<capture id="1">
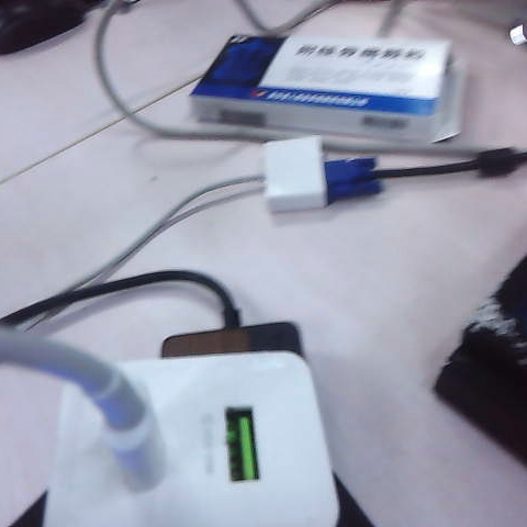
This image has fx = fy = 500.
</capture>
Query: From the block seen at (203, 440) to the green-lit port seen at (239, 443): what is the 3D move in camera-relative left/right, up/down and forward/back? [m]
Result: right: 0.006 meters, down: 0.000 meters, forward: 0.000 meters
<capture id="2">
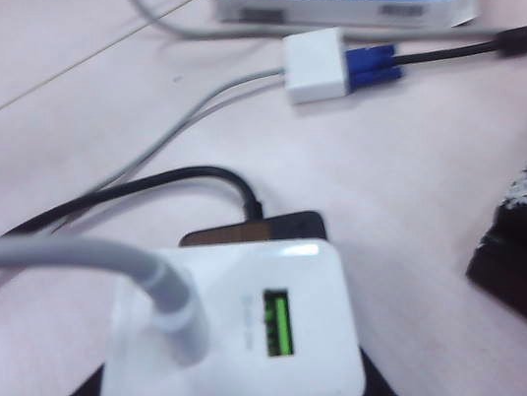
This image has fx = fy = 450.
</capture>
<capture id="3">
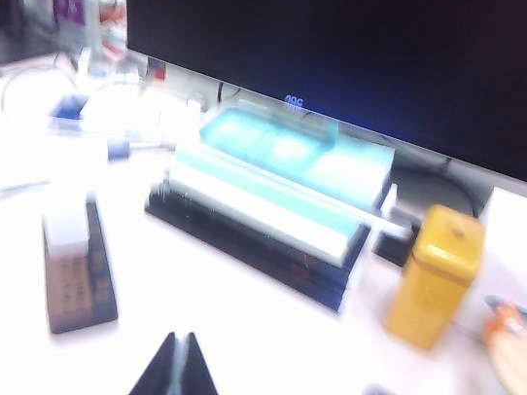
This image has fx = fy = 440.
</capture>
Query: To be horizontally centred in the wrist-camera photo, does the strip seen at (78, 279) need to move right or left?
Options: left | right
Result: right
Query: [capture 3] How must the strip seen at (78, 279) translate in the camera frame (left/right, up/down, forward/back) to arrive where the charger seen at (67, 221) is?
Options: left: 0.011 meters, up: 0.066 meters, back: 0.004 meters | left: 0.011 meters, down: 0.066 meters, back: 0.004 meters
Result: left: 0.011 meters, up: 0.066 meters, back: 0.004 meters
